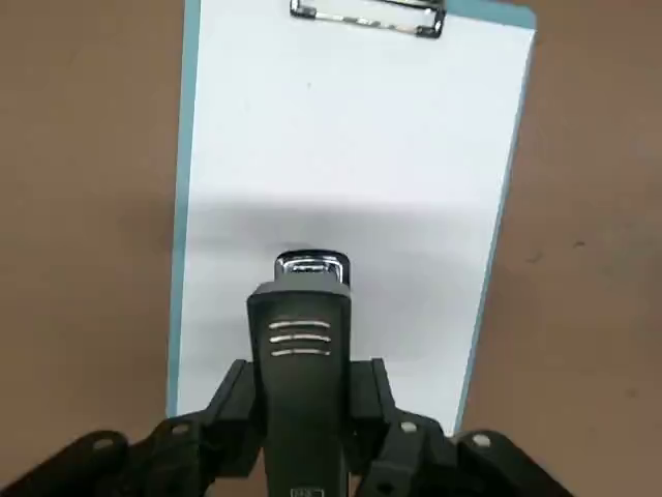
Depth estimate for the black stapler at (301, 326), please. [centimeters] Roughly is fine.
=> ~12 cm
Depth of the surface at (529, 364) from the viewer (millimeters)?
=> ~308 mm
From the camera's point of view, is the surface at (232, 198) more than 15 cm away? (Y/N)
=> Y
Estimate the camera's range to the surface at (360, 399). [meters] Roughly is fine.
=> ~0.12 m
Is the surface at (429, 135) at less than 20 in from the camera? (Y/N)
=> Y
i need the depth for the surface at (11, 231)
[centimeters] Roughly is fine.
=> ~26 cm
